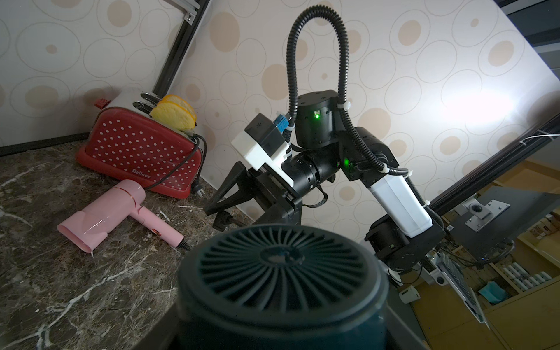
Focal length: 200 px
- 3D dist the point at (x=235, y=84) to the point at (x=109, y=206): 50.3 cm
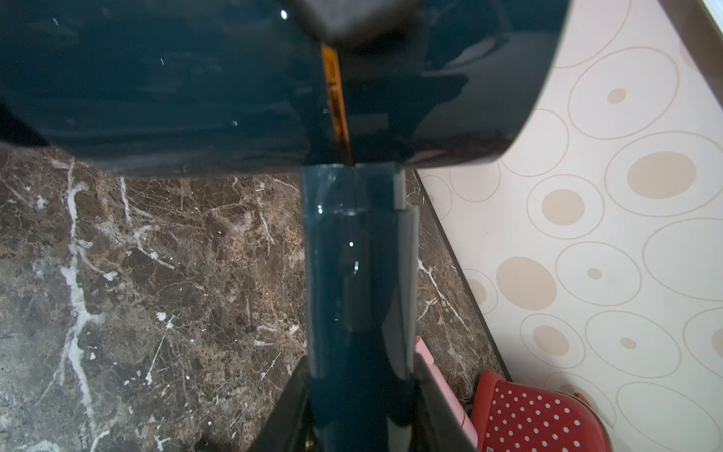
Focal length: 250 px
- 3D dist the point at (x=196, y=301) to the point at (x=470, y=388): 48.1 cm
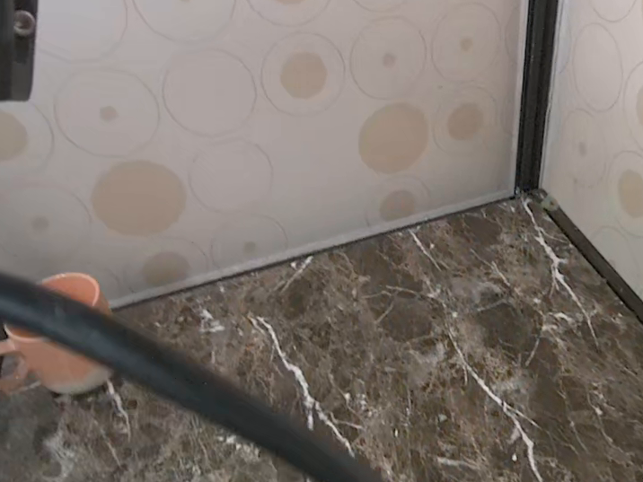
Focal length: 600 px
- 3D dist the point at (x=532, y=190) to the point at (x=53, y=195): 65.3 cm
